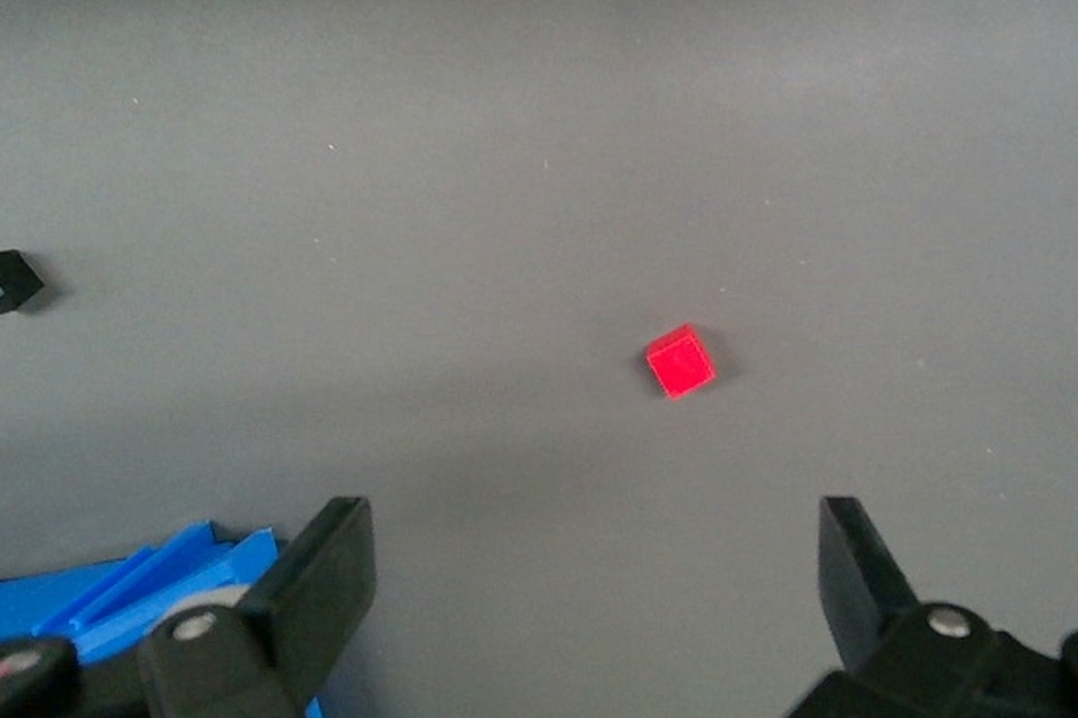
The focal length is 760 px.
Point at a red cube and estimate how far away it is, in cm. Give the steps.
Position in the image: (679, 360)
Edges: (665, 334), (695, 387)
Apparent size = sqrt((695 - 665)^2 + (387 - 334)^2) = 61 px
Real size ≈ 4.4 cm
Depth = focal length * real size / apparent size = 760 * 4.4 / 61 = 54.8 cm
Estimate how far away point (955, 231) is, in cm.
54.5
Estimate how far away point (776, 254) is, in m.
0.553
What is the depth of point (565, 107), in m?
0.543
